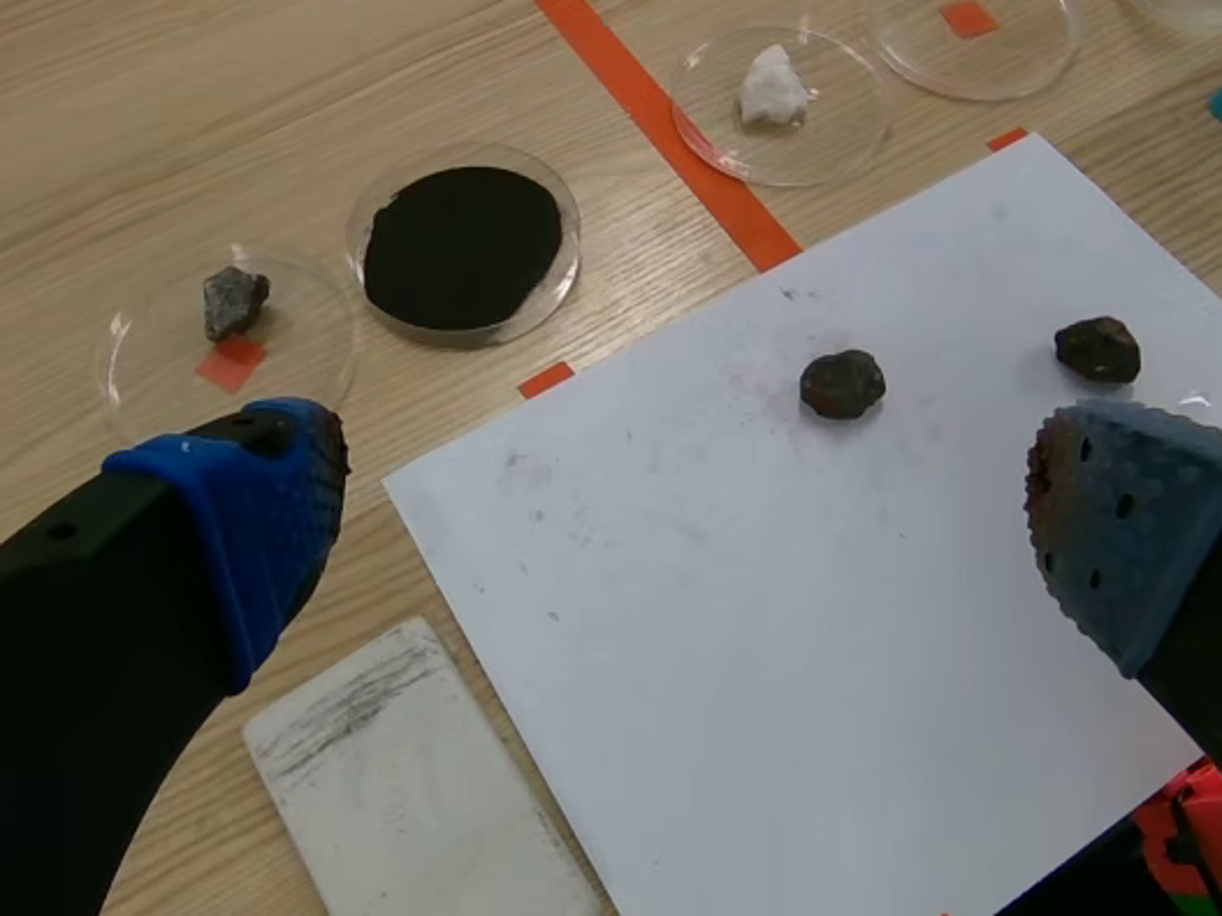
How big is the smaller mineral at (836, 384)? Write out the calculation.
Real size ≈ 2.8 cm
Edges: (801, 384), (884, 384)
Size in pixels = 884 − 801 = 83 px
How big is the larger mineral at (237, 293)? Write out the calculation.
Real size ≈ 2.2 cm
Edges: (237, 270), (237, 332)
Size in pixels = 332 − 270 = 62 px
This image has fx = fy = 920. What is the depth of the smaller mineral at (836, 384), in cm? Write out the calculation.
Distance from the camera = focal length × real size / size in pixels = 920 × 2.8 / 83 = 31.0 cm
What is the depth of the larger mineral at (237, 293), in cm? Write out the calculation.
Distance from the camera = focal length × real size / size in pixels = 920 × 2.2 / 62 = 32.6 cm
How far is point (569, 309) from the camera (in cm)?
33.9
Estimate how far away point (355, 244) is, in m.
0.351
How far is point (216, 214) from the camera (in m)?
0.362
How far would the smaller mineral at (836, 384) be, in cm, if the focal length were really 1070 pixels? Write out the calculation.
Distance from the camera = focal length × real size / size in pixels = 1070 × 2.8 / 83 = 36.1 cm
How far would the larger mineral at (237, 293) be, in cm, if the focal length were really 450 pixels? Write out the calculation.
Distance from the camera = focal length × real size / size in pixels = 450 × 2.2 / 62 = 16.0 cm
